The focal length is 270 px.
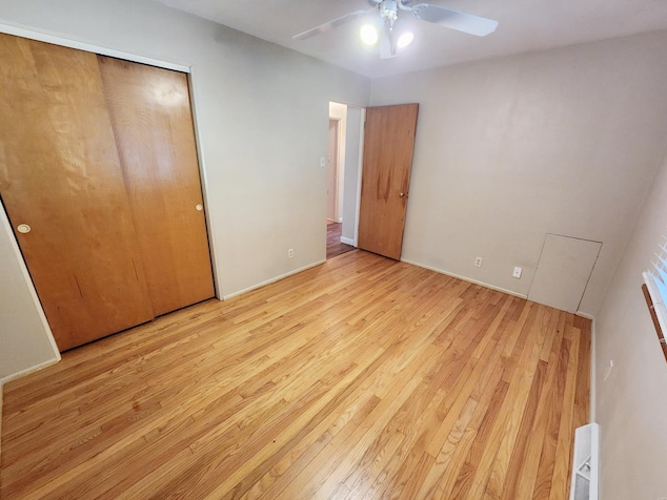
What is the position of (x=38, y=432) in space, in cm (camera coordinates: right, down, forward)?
(-152, 94, 139)

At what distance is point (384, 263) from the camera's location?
3662 millimetres

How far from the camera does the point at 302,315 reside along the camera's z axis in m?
2.43

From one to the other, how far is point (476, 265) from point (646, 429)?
2264 mm

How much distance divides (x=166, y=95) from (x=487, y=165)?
2.93 m

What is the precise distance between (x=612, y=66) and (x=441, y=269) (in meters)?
2.25

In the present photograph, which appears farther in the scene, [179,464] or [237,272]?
[237,272]

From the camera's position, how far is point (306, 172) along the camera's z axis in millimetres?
3008

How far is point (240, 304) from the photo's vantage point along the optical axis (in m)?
2.59

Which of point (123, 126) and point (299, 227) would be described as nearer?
point (123, 126)

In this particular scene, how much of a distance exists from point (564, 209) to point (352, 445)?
105 inches

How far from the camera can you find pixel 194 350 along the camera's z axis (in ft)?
6.51

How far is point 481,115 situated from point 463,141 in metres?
0.28

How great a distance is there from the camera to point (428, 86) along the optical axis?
2969mm

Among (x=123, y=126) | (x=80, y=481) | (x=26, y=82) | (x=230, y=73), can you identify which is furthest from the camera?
(x=230, y=73)

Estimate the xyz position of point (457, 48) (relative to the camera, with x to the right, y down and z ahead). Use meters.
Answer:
(1.07, -1.74, 2.34)

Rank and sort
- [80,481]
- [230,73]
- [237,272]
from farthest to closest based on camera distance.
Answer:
1. [237,272]
2. [230,73]
3. [80,481]

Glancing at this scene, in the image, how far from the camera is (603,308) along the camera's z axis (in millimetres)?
2297

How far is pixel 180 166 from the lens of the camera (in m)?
2.14

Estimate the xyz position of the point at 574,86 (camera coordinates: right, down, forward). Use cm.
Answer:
(198, -134, 222)

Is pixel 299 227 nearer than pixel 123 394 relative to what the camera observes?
No

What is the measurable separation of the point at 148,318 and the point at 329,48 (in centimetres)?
284

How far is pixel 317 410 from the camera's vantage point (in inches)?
60.9
